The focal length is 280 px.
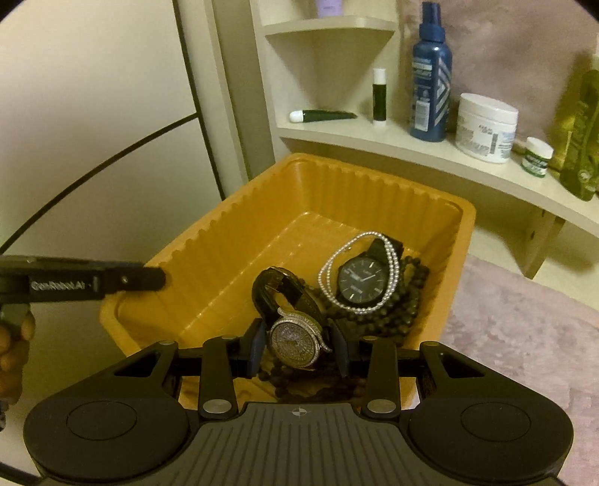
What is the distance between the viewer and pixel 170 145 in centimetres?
42.2

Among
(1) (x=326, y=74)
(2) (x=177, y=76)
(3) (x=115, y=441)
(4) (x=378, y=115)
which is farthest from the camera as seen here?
(2) (x=177, y=76)

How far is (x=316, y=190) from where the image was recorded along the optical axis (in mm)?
312

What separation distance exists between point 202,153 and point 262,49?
0.279m

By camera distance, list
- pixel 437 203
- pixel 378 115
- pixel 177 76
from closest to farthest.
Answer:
pixel 437 203 < pixel 378 115 < pixel 177 76

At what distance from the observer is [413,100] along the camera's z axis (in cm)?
23.6

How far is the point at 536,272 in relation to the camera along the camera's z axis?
0.232 m

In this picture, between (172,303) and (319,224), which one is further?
(319,224)

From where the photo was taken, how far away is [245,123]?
462mm

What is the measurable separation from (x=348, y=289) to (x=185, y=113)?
1.358ft

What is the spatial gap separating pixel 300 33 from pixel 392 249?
0.288 m

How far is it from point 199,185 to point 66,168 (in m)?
0.266

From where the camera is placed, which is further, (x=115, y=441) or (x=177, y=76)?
(x=177, y=76)

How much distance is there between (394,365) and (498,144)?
246 mm

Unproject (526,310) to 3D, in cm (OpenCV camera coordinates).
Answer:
(22.4, 5.4, 20.1)

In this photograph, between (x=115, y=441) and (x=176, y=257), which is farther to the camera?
(x=176, y=257)

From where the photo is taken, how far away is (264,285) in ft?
0.524

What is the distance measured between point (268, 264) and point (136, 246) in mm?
304

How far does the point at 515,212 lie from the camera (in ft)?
0.896

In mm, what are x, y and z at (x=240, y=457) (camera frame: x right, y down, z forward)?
(-11, 37, 41)

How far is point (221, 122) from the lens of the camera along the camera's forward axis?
0.439 metres

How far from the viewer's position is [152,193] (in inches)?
16.98

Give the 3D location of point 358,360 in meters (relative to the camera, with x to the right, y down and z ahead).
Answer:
(0.021, 0.036, 0.091)
